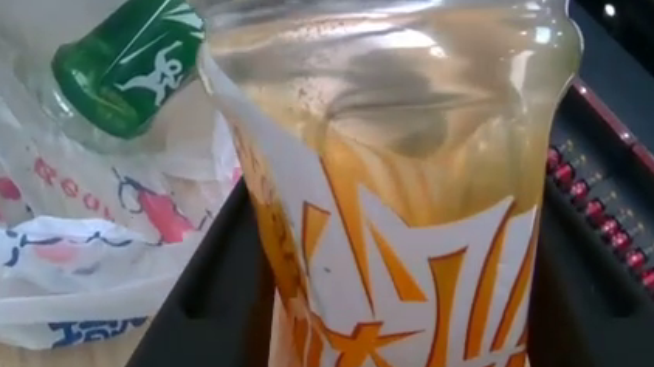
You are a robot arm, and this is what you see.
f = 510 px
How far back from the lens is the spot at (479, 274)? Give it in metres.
It's roughly 0.080 m from the lens.
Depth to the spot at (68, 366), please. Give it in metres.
Roughly 0.213 m from the viewpoint.
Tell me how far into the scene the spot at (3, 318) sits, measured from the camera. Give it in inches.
Somewhere near 7.1 in.
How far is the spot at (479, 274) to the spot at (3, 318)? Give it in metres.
That's roughly 0.172 m.
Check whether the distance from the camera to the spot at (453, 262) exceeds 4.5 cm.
Yes.
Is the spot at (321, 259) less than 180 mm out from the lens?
Yes.
